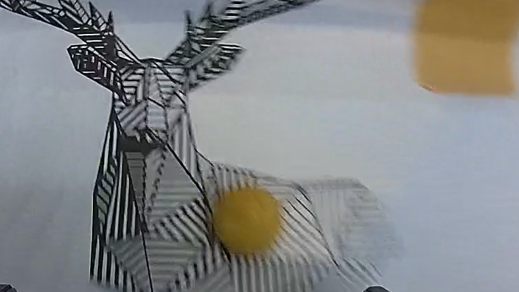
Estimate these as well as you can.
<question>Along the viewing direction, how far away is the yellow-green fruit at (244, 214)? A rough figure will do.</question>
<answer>About 0.19 m</answer>
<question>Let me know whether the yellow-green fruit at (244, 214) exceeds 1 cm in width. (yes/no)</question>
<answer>Yes</answer>
